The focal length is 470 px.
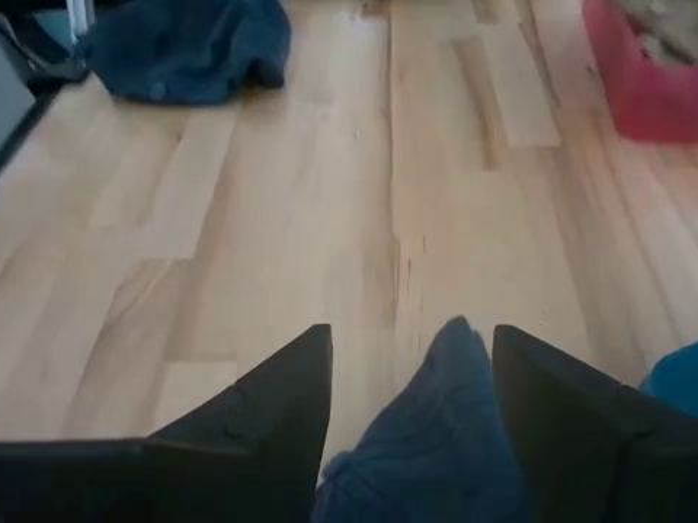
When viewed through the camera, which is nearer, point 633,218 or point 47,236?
point 633,218

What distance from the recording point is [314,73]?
1.519ft

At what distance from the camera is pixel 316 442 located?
0.286ft

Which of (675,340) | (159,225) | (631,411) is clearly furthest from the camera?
(159,225)

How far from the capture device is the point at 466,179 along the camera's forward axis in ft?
1.149

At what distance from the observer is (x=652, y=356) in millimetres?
249

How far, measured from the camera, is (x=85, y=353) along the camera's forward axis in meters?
0.291

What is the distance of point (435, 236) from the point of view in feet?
1.046

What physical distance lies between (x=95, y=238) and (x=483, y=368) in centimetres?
28.9

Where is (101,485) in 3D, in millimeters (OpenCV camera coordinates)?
(-19, 17, 37)

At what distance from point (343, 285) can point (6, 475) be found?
0.266 metres

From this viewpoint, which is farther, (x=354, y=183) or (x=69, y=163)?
(x=69, y=163)

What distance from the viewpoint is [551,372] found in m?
0.078

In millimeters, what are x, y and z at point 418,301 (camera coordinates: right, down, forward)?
(43, 24, 288)

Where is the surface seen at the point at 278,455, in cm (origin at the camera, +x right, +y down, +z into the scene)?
(-1.0, 2.6, 6.5)

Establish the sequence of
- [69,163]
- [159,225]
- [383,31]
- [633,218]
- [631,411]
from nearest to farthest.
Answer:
[631,411], [633,218], [159,225], [69,163], [383,31]

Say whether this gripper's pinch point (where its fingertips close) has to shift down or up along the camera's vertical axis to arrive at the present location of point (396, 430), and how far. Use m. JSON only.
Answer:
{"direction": "down", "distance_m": 0.063}

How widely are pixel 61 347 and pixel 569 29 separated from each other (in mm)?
522

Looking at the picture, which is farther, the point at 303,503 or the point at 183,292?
the point at 183,292

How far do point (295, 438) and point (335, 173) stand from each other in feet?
1.019

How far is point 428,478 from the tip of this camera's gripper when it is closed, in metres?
0.129

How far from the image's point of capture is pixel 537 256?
0.982 feet

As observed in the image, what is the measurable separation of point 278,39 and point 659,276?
1.297ft

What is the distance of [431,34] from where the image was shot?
49.0 cm

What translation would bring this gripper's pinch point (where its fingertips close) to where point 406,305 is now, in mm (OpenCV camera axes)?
(19, 8, 179)

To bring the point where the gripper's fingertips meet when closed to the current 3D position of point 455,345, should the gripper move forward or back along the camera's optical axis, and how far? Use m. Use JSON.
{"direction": "forward", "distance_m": 0.116}

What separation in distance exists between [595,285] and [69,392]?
316 millimetres
